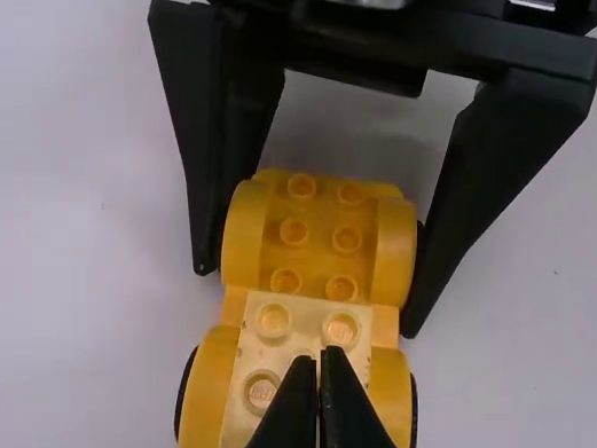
> Where along the depth axis is pixel [165, 105], counting from the camera? A rough figure will do.
18cm
> Between pixel [395, 312] and pixel [527, 257], which is nearer the lens?
pixel [395, 312]
> How much further away from here is pixel [41, 76] than pixel [378, 30]? A rough figure will do.
9cm
> Distance between pixel [41, 76] and pixel [527, 257] please
A rough figure will do.
21cm
> Guess how far pixel [424, 313] is from the lens. A rough figure will do.
13cm
> How far does the camera sit from pixel [581, 312]? A rough figure will do.
15cm
> What's the straight distance from pixel [395, 312] over to pixel [581, 312]? A rough figure will do.
7cm
